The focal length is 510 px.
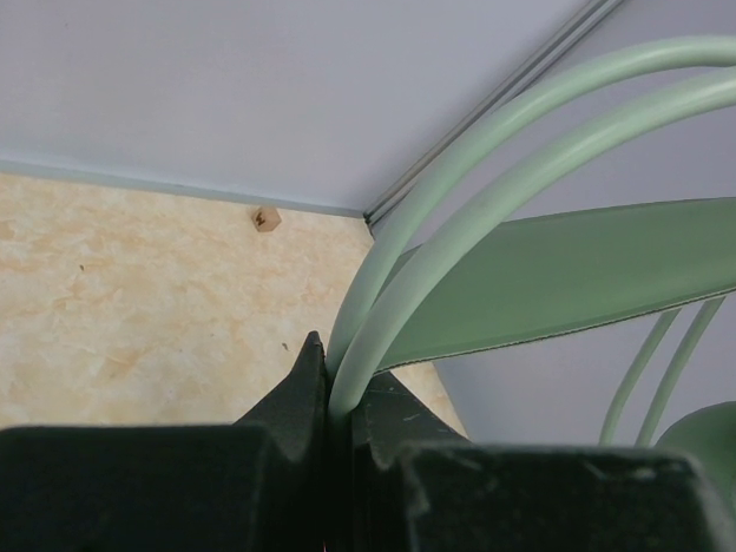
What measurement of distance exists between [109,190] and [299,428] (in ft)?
2.23

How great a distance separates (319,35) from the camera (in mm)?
636

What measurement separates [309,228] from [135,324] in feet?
1.28

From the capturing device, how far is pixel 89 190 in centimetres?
63.5

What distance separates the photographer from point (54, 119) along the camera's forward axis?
57.5cm

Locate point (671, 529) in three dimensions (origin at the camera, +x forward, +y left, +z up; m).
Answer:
(0.035, -0.020, -0.017)

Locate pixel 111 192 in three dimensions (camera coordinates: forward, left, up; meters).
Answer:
(0.656, 0.341, 0.110)

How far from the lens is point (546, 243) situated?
0.380 ft

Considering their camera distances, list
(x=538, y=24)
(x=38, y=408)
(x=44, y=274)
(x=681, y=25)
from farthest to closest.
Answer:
(x=538, y=24), (x=681, y=25), (x=44, y=274), (x=38, y=408)

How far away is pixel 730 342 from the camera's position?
68.4 cm

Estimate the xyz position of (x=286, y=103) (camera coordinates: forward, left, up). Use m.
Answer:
(0.711, 0.116, 0.243)

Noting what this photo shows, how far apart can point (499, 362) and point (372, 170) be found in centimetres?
41.6

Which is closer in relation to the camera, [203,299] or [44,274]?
[44,274]

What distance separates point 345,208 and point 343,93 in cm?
30.4

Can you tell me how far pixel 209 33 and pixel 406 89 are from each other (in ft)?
1.08

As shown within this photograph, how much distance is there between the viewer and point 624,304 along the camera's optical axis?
0.344 ft

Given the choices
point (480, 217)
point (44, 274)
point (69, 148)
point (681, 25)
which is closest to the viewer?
point (480, 217)

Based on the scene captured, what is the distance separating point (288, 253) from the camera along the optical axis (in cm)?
83.0

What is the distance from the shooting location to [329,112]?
766 millimetres

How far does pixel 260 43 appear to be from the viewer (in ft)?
1.99

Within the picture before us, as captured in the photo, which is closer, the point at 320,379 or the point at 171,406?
the point at 320,379

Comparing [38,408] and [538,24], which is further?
[538,24]

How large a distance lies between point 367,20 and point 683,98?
2.089 feet
